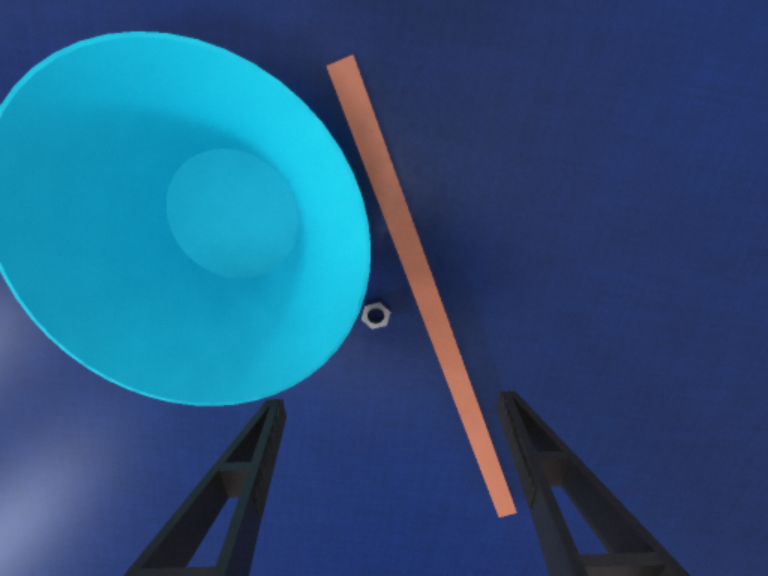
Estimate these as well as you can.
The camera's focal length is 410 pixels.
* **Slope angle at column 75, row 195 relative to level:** 58 deg
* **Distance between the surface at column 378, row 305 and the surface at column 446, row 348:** 3 cm
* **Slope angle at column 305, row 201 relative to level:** 57 deg
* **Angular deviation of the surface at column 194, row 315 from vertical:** 32 deg
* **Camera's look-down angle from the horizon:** 68 deg
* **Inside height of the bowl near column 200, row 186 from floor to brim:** 4 cm
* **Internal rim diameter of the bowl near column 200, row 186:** 9 cm
